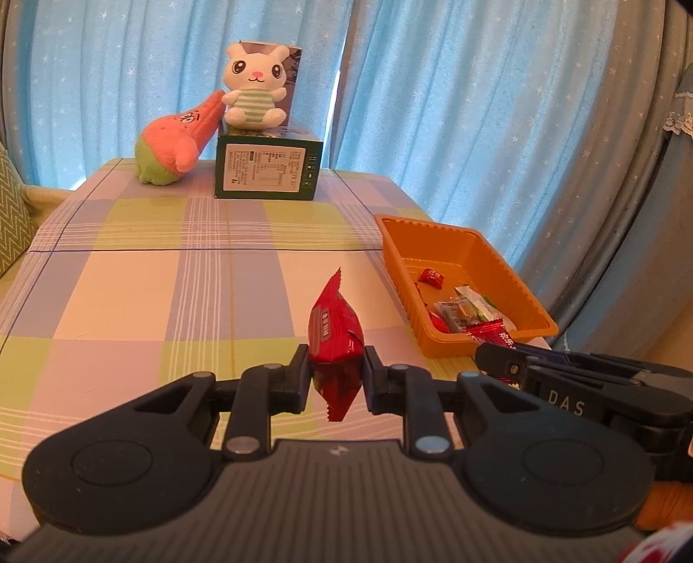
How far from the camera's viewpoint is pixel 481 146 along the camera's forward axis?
0.909 metres

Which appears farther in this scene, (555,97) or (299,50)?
(555,97)

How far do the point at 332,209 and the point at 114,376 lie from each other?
0.507 m

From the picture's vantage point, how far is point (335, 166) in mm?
922

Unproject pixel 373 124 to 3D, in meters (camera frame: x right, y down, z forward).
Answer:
(0.104, -0.445, 0.896)

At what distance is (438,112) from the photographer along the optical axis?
2.797ft

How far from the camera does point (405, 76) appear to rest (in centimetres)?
79.4

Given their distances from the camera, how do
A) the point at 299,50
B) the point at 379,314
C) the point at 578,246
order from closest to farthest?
the point at 379,314
the point at 299,50
the point at 578,246

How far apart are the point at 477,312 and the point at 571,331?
1101 millimetres

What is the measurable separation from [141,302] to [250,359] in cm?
16.0

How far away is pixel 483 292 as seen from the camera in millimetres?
511

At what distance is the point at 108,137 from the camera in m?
0.829

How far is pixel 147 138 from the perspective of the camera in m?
0.538

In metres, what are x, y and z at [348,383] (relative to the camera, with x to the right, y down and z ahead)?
(0.004, 0.045, 0.128)

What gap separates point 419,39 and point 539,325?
0.800 metres

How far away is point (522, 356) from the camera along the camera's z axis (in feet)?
0.541

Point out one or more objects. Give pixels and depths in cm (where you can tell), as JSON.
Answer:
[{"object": "red snack packet", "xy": [335, 332], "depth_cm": 13.1}, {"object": "orange tray", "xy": [451, 347]}]

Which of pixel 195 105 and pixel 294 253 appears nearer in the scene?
pixel 294 253
